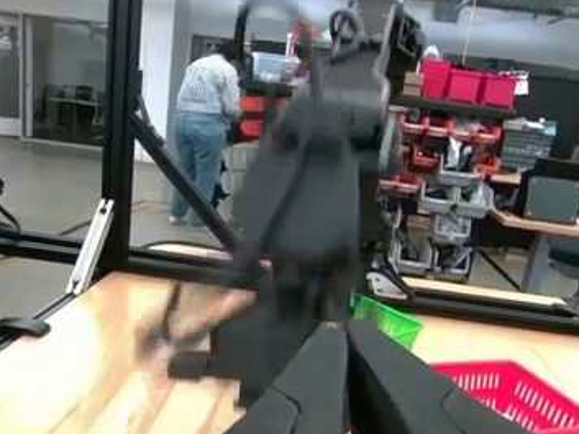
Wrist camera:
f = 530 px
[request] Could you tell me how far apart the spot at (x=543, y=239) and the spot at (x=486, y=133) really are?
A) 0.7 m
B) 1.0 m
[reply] A)
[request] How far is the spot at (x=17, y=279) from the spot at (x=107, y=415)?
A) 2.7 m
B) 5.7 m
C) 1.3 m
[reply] A)
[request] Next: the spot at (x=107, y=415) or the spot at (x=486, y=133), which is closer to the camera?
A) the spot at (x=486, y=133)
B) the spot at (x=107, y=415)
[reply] B)
